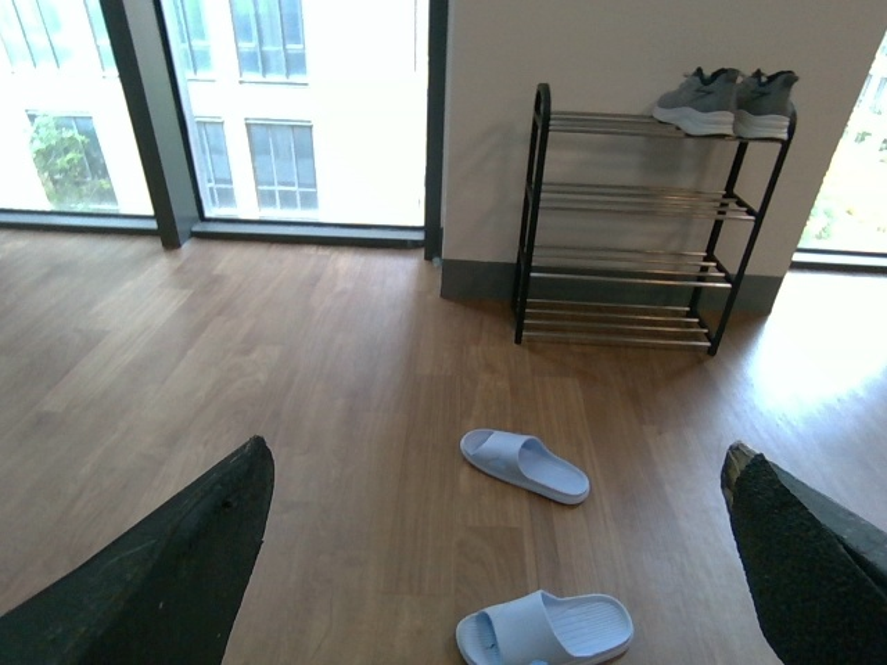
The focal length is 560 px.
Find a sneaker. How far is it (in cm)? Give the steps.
Position in the image: (700, 107)
Endpoints: (661, 96), (734, 104)
Apparent size = √((734 - 661)² + (104 - 96)²) = 73 px
Physical size ≈ 13.6 cm
Depth = focal length × physical size / apparent size = 560 × 13.6 / 73 = 104.3 cm
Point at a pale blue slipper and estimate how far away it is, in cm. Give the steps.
Position in the image: (519, 460)
Endpoints: (464, 437), (589, 486)
Apparent size = √((589 - 464)² + (486 - 437)²) = 134 px
Physical size ≈ 20.4 cm
Depth = focal length × physical size / apparent size = 560 × 20.4 / 134 = 85.3 cm
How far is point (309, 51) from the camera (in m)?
1.575
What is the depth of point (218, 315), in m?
1.280
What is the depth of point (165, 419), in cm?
97.9
